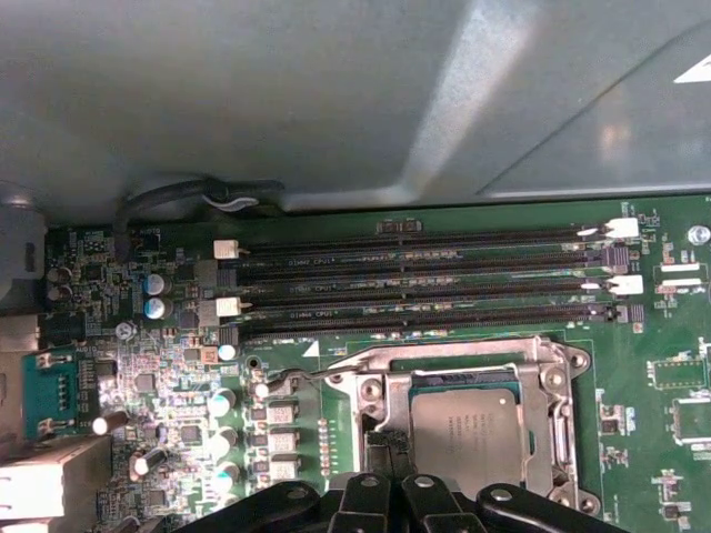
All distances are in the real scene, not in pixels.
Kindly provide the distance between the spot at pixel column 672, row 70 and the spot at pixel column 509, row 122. 0.030 meters
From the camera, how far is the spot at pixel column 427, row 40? 0.064 meters
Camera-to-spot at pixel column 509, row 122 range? 0.094 meters
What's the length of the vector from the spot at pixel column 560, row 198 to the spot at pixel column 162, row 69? 0.151 meters
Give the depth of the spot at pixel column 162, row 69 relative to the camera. 0.070 meters
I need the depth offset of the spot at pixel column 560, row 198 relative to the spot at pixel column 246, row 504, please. 0.076 meters
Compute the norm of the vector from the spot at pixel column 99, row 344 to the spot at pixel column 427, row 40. 0.167 meters
